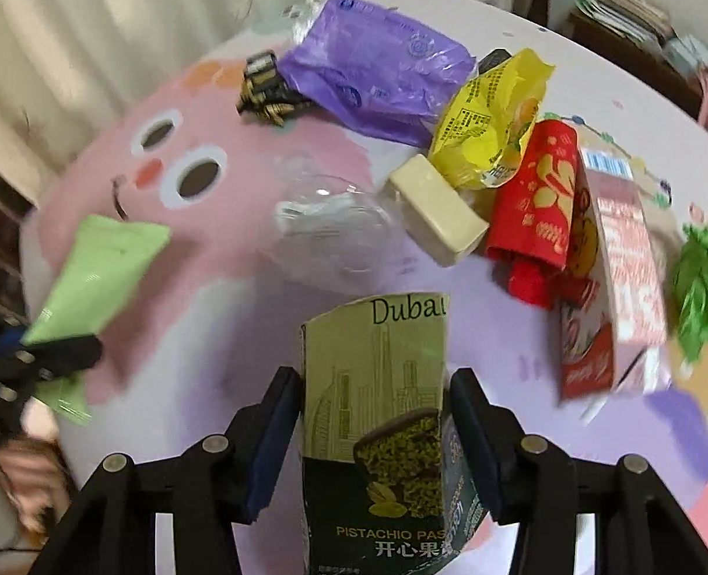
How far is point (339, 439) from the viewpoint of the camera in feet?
0.319

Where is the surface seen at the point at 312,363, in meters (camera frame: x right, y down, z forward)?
(-0.013, 0.023, 0.109)

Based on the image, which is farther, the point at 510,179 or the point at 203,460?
the point at 510,179

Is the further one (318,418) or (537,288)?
(537,288)

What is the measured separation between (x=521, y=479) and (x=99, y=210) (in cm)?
37.4

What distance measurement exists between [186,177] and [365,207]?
160mm

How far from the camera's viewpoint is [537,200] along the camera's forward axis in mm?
155

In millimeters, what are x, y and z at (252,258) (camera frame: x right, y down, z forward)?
(-66, -19, 226)

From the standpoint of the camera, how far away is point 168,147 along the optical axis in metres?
0.294

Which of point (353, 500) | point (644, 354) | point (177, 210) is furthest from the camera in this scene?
point (177, 210)

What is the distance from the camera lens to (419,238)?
19.4 cm

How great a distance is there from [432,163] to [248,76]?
0.564 feet

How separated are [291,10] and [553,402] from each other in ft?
1.756

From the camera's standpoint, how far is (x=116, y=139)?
1.071 ft

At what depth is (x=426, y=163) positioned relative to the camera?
0.596 ft

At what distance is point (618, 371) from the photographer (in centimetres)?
11.6

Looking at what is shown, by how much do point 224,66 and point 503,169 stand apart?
1.143ft

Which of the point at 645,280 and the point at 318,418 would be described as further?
the point at 645,280

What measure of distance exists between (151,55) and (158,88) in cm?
9.2

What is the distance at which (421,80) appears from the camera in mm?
208

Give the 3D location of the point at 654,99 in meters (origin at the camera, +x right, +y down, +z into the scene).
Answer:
(0.315, -0.199, 0.240)

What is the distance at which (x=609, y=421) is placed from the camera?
0.498 ft

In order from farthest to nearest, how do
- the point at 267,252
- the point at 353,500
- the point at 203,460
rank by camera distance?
the point at 267,252 → the point at 353,500 → the point at 203,460
